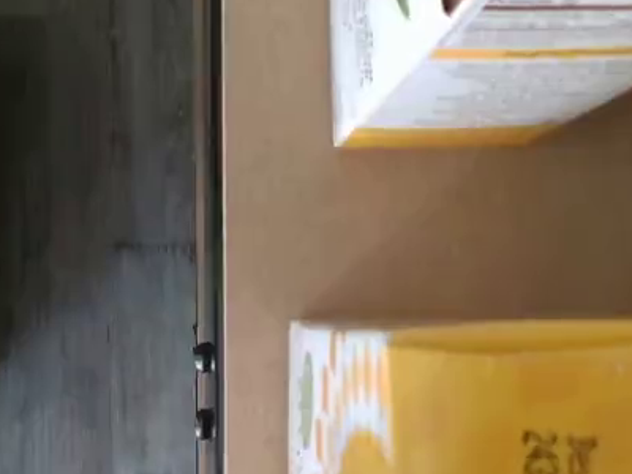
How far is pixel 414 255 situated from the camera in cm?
25.1

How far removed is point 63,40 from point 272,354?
0.801 meters

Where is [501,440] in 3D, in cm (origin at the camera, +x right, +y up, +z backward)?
(2.2, -2.4, -11.3)

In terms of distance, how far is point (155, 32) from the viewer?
98.3 cm

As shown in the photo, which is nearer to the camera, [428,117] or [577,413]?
[577,413]

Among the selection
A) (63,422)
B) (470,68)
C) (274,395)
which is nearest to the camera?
(470,68)

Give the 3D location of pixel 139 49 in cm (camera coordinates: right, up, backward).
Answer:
(-18.3, 19.5, -98.0)

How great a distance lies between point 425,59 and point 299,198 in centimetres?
9.4

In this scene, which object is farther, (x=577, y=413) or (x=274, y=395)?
(x=274, y=395)

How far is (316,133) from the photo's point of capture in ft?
0.823

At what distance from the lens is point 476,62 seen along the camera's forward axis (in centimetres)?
16.4

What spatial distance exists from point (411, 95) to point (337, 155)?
0.064 meters

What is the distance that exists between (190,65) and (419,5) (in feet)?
2.811

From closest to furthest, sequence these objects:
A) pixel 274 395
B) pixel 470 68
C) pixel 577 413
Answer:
pixel 577 413
pixel 470 68
pixel 274 395

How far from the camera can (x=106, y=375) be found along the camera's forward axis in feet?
3.109

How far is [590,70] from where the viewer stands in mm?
175

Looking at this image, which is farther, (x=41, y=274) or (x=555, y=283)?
(x=41, y=274)

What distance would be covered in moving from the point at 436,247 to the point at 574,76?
8.2 centimetres

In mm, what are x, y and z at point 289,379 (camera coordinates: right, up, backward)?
(-7, -36, -241)

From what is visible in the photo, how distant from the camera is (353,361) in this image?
13.7cm

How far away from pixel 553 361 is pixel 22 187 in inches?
35.45

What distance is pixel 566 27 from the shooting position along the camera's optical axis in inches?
5.77

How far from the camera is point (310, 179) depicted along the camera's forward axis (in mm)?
250
